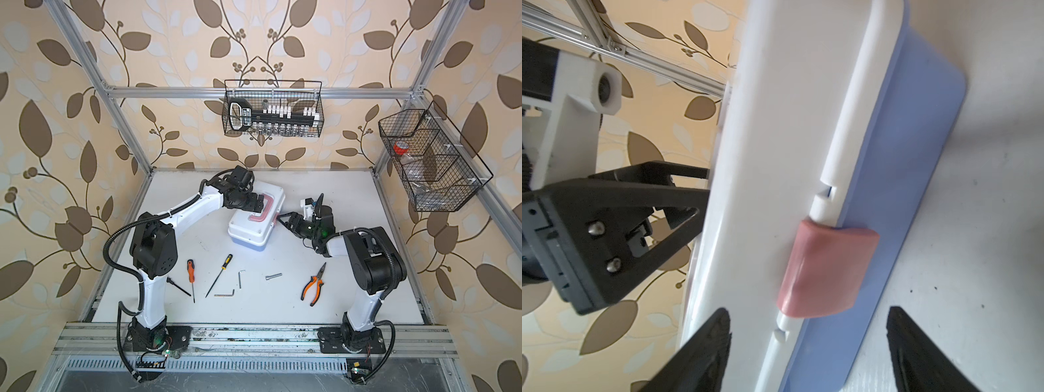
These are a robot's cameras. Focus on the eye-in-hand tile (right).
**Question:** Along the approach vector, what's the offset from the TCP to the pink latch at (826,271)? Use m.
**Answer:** 0.028 m from the fingertips.

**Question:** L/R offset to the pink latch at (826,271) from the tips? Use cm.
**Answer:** About 1.1 cm to the right, I think.

